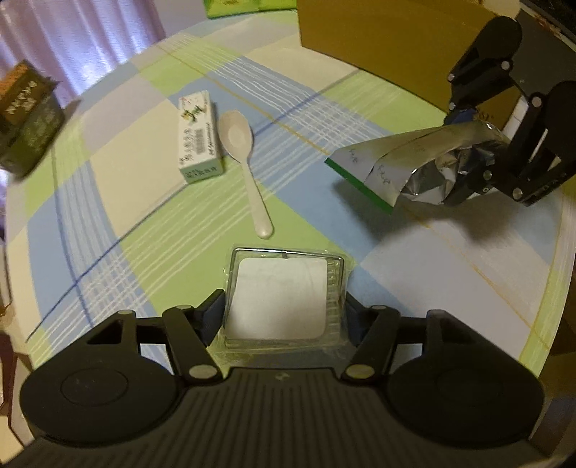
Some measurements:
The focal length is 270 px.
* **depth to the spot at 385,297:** 18.5 cm
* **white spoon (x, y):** 244,162
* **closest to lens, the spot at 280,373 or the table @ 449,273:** The spot at 280,373
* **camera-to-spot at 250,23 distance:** 44.0 cm
